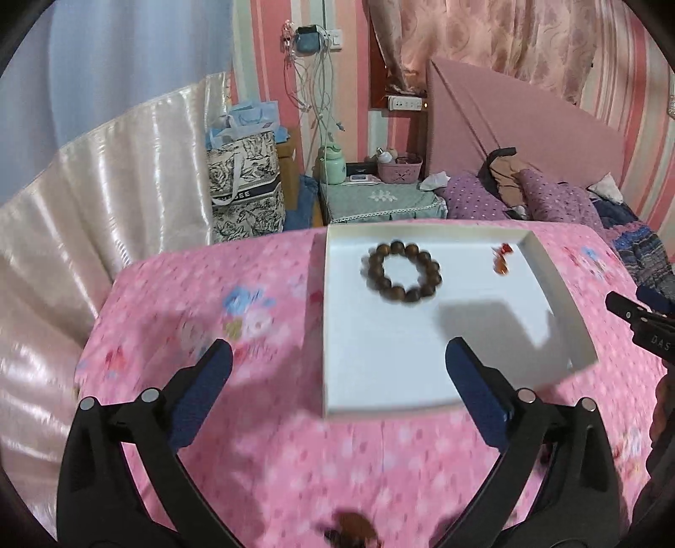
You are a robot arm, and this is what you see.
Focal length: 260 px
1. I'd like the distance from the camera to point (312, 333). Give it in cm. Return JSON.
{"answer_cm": 27.0}
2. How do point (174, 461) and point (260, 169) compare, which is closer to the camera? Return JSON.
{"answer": "point (174, 461)"}
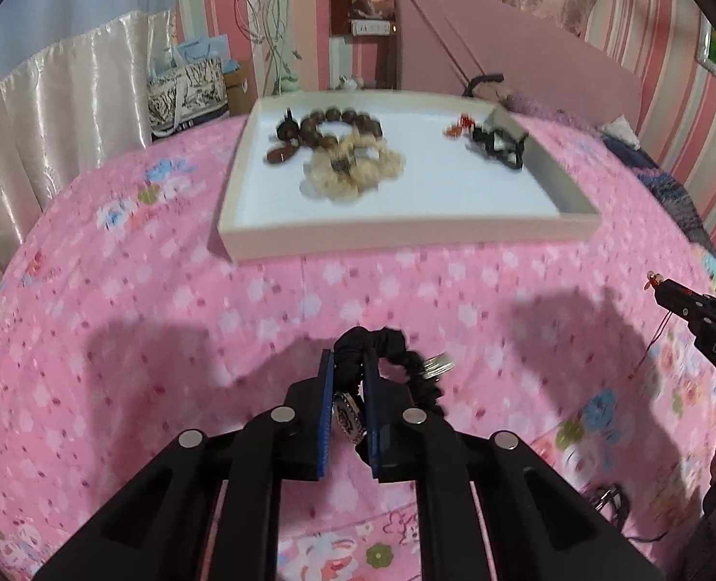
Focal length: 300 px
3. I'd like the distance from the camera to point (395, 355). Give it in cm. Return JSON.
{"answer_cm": 13.0}
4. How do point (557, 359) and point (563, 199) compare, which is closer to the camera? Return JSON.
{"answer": "point (557, 359)"}
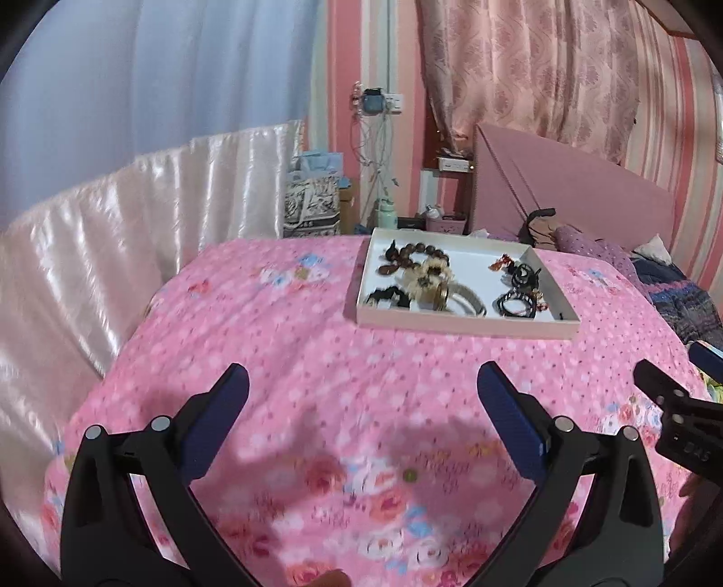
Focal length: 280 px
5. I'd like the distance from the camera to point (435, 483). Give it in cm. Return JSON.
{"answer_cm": 19.4}
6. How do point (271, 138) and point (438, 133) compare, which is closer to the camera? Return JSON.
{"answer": "point (271, 138)"}
